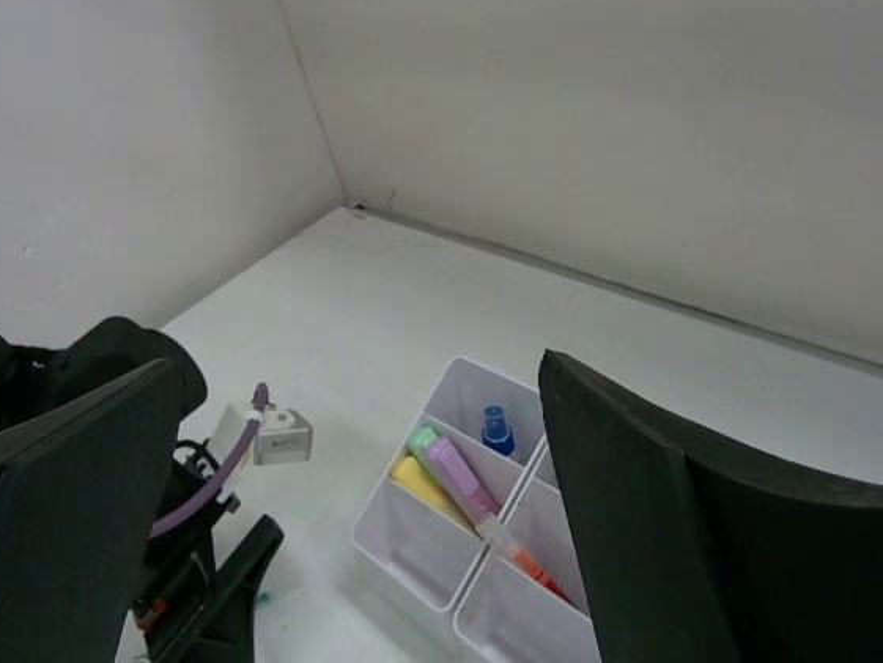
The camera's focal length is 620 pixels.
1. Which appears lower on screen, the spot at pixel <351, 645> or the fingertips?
The spot at pixel <351, 645>.
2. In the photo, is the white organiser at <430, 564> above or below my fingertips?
Below.
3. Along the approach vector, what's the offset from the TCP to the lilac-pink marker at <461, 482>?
About 9.8 cm.
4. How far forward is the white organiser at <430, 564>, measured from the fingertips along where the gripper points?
About 6.5 cm.
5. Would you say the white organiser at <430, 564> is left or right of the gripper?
Right.
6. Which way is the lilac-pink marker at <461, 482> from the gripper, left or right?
Right.
